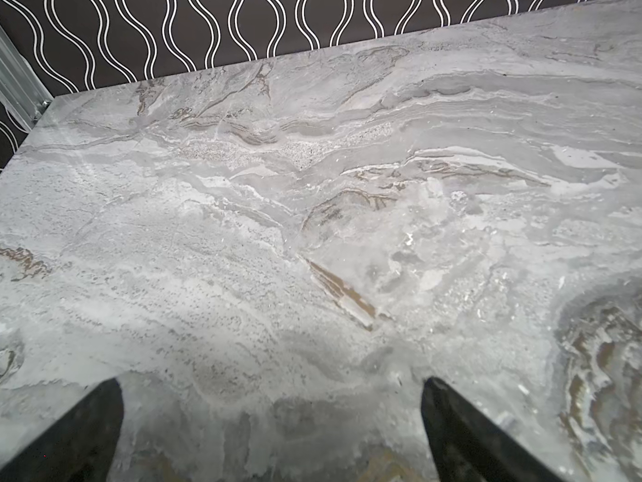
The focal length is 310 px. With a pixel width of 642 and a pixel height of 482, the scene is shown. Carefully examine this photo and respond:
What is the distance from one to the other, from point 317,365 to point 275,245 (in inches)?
2.90

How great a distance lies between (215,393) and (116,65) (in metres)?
0.409

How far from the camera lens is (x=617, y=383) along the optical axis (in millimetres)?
151

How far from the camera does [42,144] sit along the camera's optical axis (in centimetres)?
27.2

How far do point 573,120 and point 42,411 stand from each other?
1.257 feet

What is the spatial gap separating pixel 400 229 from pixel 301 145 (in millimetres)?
108

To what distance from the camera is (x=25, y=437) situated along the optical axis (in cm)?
13.1

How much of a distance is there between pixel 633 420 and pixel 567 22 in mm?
378

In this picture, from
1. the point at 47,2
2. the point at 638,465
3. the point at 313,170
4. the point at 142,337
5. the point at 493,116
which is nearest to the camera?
the point at 638,465

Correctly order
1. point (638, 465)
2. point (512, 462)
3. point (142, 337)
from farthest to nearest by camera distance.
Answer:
point (142, 337) > point (638, 465) > point (512, 462)

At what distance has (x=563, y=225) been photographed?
20.0 cm

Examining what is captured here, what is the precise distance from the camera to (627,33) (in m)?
0.333

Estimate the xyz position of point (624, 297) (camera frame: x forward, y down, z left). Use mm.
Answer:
(174, 25, -145)

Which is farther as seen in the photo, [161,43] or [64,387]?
[161,43]

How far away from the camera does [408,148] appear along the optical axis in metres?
0.246

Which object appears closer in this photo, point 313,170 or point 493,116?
point 313,170

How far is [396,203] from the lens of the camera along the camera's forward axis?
21.3cm

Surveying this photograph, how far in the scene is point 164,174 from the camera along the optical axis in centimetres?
23.9

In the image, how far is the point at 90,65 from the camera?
0.347m

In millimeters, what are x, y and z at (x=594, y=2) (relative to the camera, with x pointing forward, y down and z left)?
(396, -258, -311)

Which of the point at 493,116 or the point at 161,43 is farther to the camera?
the point at 161,43

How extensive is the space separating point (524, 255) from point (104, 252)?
260 millimetres

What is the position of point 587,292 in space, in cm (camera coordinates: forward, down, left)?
(17.6, 2.3, -13.0)
